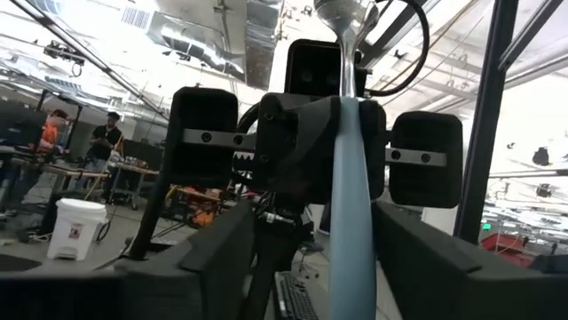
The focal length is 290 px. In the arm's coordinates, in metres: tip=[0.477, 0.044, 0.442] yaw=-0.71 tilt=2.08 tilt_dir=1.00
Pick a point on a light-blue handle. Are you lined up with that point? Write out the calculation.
Light-blue handle: at (350, 204)
Spot straight below the gripper: (313, 212)
Offset right in the image ≈ 0.009 m
Offset up in the image ≈ -0.016 m (measured in the arm's xy plane; from this camera angle, the point appears above the landing spot)
Image right, in the arm's axes = (cos(yaw), sin(yaw)) = (cos(-0.71), sin(-0.71)) = (0.758, -0.652)
Image up, in the arm's axes = (-sin(yaw), cos(yaw)) = (0.652, 0.758)
Move = offset right * image right + offset up * image up = 0.009 * (0.758, -0.652) + (-0.016) * (0.652, 0.758) = (-0.004, -0.018) m
Target = tip + move = (0.477, 0.044) + (-0.004, -0.018) = (0.473, 0.026) m
Length of the move = sqrt((-0.004)^2 + (-0.018)^2) = 0.018 m
Lined up (within 0.02 m)? 0.018 < 0.02, so yes
